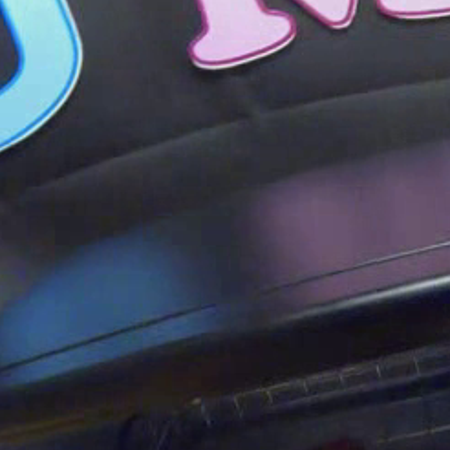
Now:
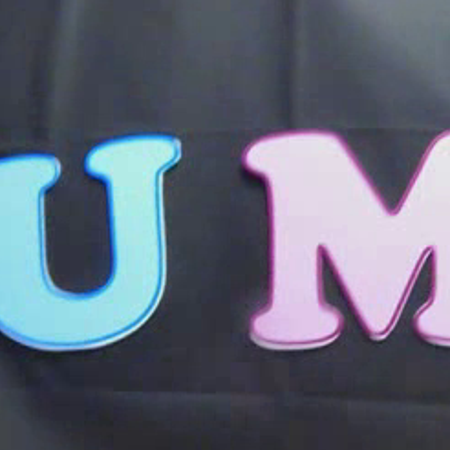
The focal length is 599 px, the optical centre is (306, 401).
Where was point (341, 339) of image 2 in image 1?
[298, 38]
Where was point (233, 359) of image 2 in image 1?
[182, 100]
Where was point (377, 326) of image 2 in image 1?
[335, 15]
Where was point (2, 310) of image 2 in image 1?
out of view
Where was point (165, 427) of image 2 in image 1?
[133, 202]
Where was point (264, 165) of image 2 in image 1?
out of view
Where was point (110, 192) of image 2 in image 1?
out of view
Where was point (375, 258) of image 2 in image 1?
out of view
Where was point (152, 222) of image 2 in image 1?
out of view
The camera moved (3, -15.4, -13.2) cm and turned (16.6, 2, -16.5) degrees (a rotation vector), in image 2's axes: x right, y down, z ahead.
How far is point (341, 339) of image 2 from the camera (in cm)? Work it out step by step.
Same point in image 1: (298, 38)
Lens distortion: too large to triangulate
Depth ≈ 74.9 cm
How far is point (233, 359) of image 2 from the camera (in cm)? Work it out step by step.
Same point in image 1: (182, 100)
Lens distortion: too large to triangulate
Depth ≈ 76.2 cm
